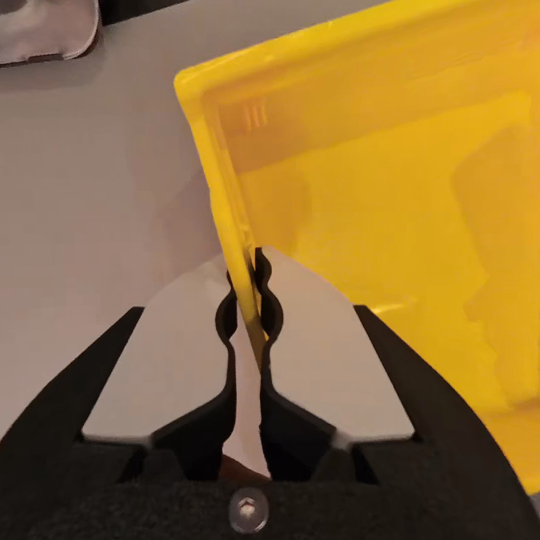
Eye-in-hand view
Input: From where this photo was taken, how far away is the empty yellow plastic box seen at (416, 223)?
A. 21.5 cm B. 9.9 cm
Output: A
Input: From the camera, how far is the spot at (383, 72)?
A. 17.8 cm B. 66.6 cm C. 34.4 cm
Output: A
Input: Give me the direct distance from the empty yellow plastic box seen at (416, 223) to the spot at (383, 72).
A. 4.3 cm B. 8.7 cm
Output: B
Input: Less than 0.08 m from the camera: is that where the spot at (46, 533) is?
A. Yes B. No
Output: A
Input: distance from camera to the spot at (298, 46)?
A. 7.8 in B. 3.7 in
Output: B
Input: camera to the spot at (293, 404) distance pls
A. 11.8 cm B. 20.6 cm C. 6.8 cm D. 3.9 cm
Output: C
